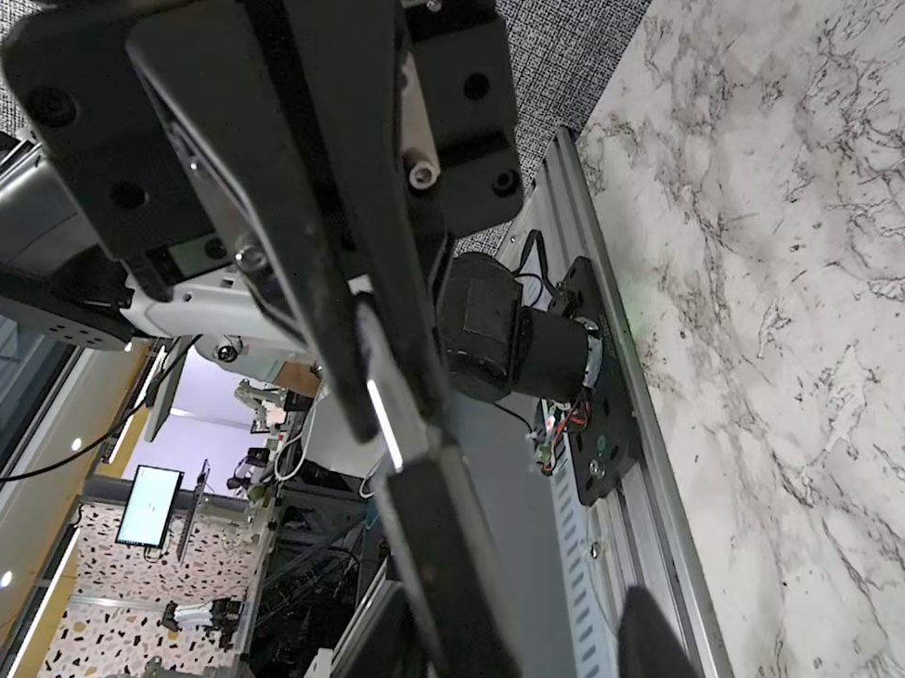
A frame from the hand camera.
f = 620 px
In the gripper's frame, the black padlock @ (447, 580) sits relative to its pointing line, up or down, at 0.9 in up.
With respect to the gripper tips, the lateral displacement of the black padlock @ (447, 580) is 0.3 in to the left.
